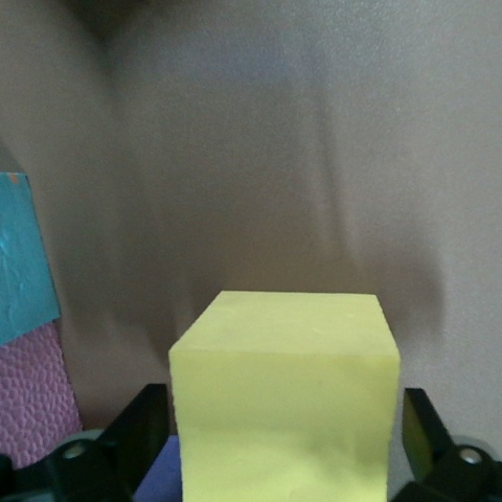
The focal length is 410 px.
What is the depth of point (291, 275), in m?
0.166
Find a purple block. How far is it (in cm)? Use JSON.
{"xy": [26, 413], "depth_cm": 15.6}
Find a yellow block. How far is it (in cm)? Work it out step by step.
Location: (286, 377)
Endpoints: (174, 396), (395, 396)
Span in pixels = 395 - 174 = 221 px
Physical span ≈ 6.1 cm
Distance = focal length · physical span / span in pixels = 410 · 6.1 / 221 = 11.3 cm
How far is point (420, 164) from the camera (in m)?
0.156
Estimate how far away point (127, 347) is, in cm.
17.6
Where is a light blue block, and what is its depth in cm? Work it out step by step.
Location: (14, 292)
Endpoints: (16, 174), (16, 337)
Span in pixels = 337 - 174 = 163 px
Physical span ≈ 6.4 cm
Distance = focal length · physical span / span in pixels = 410 · 6.4 / 163 = 16.1 cm
